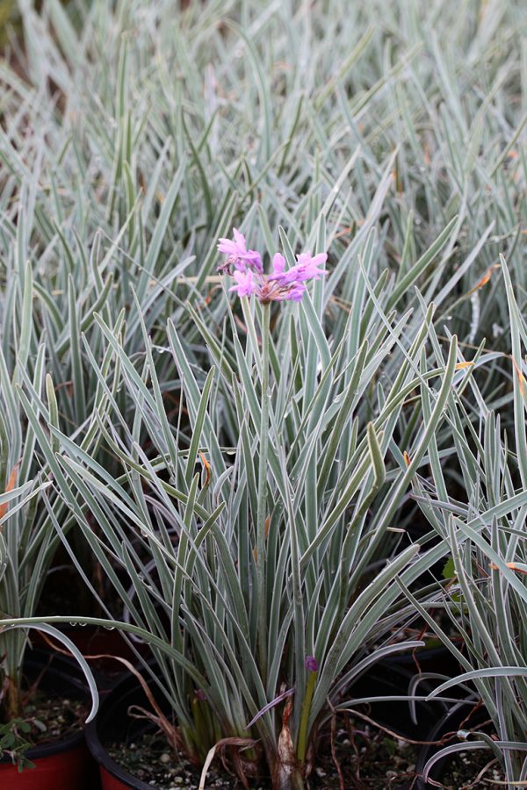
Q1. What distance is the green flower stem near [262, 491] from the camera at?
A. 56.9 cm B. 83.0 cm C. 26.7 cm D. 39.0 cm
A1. B

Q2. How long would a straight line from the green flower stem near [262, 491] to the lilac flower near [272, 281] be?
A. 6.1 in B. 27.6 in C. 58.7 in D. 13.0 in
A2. A

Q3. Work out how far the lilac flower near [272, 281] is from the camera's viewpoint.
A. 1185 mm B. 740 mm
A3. B

